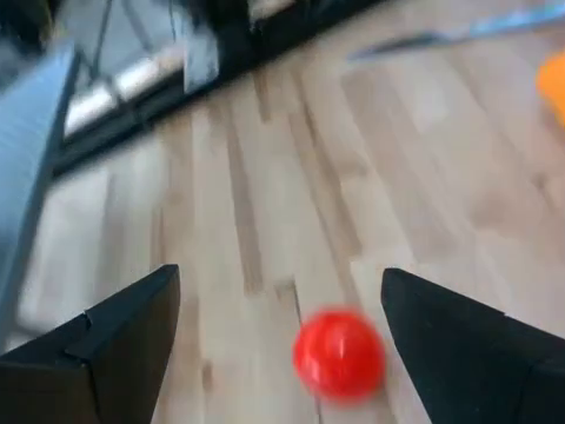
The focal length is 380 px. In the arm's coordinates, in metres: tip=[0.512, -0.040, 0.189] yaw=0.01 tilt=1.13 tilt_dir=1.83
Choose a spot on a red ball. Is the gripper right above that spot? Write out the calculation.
Red ball: at (338, 355)
Where the gripper would land: (395, 414)
Error right in the image ≈ -0.018 m
Error up in the image ≈ 0.023 m
Image right, in the arm's axes = (cos(yaw), sin(yaw)) = (cos(0.01), sin(0.01)) = (1.000, 0.010)
Image up, in the arm's axes = (-sin(yaw), cos(yaw)) = (-0.010, 1.000)
Move = error right × image right + error up × image up = -0.018 × (1.000, 0.010) + 0.023 × (-0.010, 1.000) = (-0.018, 0.023) m
New position = tip + move = (0.512, -0.040) + (-0.018, 0.023) = (0.494, -0.017) m
Length of the move = √((-0.018)² + 0.023²) = 0.029 m
Lined up (within 0.02 m)? 0.029 ≥ 0.02, so no
